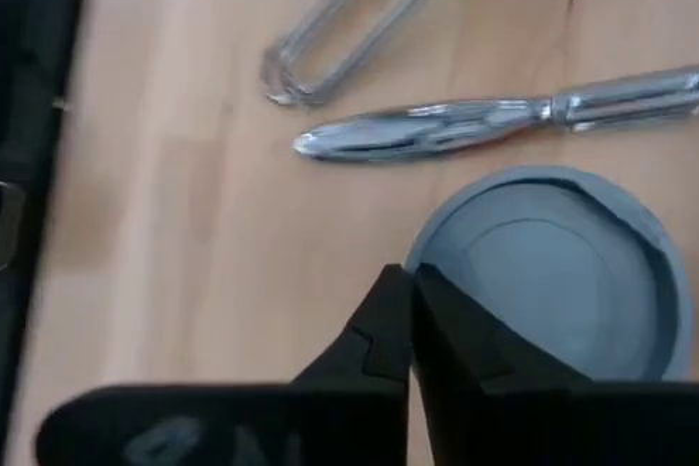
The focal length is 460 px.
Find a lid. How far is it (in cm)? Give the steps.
Pixel: (542, 239)
Edge pixels: (457, 195), (690, 333)
Size in the image = sqrt((690 - 457)^2 + (333 - 195)^2) = 271 px
Real size: about 6.4 cm
Depth = focal length * real size / size in the image = 460 * 6.4 / 271 = 10.9 cm
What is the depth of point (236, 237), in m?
0.201
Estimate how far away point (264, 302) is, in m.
0.196
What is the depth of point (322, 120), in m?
0.196
